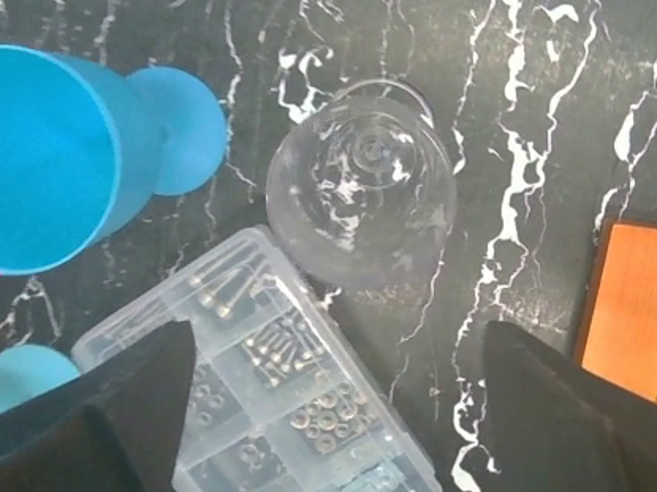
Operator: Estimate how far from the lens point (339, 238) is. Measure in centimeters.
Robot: about 39.6 centimeters
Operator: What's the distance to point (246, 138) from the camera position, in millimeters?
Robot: about 402 millimeters
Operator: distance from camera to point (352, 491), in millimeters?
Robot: about 411 millimeters
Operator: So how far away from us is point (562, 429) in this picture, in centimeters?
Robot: about 9.3 centimeters
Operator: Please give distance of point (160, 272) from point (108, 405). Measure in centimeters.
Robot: about 34.2 centimeters
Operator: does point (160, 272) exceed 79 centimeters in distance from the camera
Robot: no
